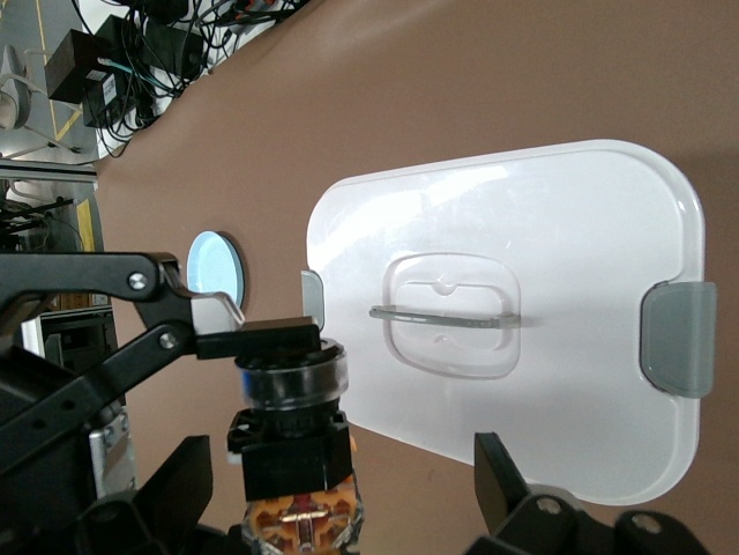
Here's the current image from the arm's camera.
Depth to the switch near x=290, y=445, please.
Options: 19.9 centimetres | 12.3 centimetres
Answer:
12.3 centimetres
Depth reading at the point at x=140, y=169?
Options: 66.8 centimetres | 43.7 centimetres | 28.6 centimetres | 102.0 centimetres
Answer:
102.0 centimetres
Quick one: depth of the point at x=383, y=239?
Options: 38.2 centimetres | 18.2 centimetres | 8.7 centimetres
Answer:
38.2 centimetres
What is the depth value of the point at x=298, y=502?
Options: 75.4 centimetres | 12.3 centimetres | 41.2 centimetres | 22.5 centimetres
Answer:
12.3 centimetres
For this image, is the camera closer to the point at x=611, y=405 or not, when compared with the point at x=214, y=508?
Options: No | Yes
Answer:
Yes
